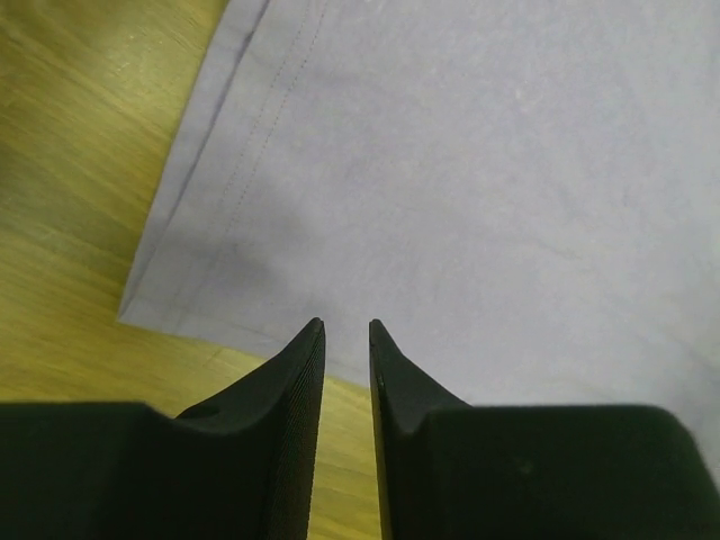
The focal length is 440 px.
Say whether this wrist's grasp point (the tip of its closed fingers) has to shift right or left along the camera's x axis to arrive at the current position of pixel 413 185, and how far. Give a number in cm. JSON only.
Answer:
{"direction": "right", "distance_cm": 2.9}

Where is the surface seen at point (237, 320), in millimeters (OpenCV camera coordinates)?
(-52, 19, 183)

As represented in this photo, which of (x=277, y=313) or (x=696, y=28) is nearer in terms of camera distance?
(x=277, y=313)

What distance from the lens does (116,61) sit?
0.144 meters

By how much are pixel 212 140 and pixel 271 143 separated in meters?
0.022

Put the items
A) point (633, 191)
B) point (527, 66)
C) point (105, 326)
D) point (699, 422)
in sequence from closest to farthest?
point (105, 326) < point (527, 66) < point (633, 191) < point (699, 422)

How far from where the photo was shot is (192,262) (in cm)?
17.0

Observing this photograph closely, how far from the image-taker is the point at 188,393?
0.182 metres

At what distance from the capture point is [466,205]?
21.5 centimetres

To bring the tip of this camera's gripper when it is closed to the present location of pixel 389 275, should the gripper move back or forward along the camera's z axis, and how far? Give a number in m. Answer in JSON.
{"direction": "forward", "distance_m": 0.058}

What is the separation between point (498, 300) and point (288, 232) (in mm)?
124

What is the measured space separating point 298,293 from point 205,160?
0.215 feet

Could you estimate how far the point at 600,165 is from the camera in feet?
0.808

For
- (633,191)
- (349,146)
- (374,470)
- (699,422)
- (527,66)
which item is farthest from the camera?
(699,422)

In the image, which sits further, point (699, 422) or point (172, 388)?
point (699, 422)

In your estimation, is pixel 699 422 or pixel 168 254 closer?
pixel 168 254

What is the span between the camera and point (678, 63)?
0.252 meters

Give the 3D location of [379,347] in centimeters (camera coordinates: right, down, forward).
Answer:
(0.4, 1.9, 11.5)

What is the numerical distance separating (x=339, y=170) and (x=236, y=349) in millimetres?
87

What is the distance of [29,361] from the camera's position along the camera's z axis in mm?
155

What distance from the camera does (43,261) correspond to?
150 mm

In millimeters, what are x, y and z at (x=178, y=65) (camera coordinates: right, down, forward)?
(-64, -73, 152)

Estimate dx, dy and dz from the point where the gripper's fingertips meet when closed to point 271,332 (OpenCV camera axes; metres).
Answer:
(-0.033, 0.006, 0.041)

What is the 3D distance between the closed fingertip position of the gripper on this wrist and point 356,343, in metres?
0.062

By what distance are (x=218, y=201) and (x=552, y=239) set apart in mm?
179

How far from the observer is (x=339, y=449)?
0.221 meters
